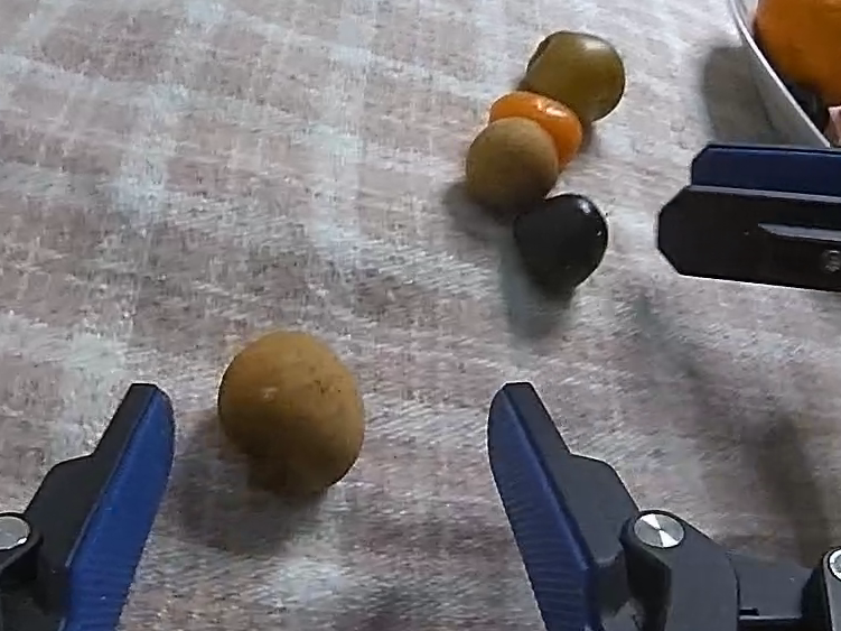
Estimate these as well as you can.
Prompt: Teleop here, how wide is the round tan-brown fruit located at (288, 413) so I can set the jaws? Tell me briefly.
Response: Around 26 mm, I'd say.

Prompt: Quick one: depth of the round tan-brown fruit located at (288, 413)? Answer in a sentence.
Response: The depth is 117 mm.

